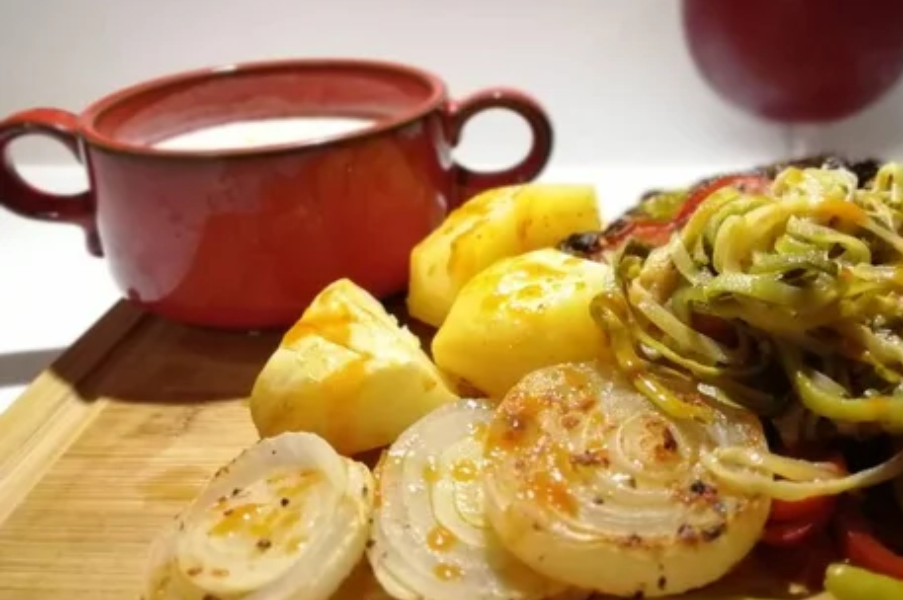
Let me know the depth of the charred vegetable @ (617, 484). Round it. Don't use digits.
Seventeen inches.

What gripper opening do I need for the golden potato wedge @ (346, 375)? Round it. Don't use digits.
Two inches.

Does the charred vegetable @ (617, 484) stretch wider than 2 inches?
Yes.

